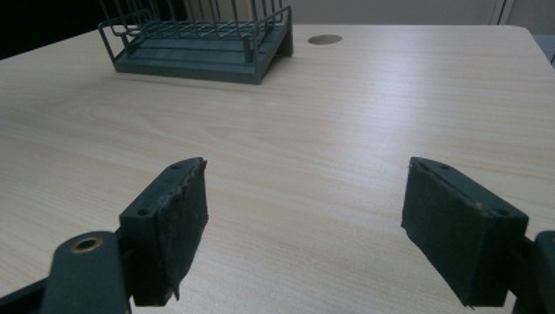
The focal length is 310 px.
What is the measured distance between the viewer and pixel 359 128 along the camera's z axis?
0.811 feet

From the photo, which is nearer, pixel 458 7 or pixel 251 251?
pixel 251 251

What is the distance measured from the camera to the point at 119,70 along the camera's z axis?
41.0 cm

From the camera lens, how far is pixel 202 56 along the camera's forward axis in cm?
35.8

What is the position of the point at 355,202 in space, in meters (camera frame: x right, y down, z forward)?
(0.047, 0.027, 0.184)

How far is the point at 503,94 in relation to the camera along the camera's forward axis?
0.272 m

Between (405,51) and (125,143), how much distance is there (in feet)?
1.103

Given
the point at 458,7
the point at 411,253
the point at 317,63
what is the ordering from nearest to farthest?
the point at 411,253
the point at 317,63
the point at 458,7

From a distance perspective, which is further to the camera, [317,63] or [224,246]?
[317,63]

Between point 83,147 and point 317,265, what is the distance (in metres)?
0.223

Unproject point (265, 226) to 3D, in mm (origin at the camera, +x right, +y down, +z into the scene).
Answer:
(-7, 40, 176)

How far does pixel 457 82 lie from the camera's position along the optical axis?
0.300 m

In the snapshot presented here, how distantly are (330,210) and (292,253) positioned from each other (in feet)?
0.118

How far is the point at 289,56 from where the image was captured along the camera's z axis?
1.307ft

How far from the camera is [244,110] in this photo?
0.941ft

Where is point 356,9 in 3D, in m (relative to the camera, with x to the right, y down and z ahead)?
(0.396, -0.740, 1.513)

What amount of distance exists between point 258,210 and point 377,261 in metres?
0.072

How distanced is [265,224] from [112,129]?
0.622 feet

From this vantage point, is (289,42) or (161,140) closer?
(161,140)

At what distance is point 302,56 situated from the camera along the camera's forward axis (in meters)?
0.393

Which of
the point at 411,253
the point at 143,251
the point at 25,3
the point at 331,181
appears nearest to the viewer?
the point at 143,251

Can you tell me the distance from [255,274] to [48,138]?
0.825ft

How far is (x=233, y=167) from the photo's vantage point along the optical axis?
0.219 m
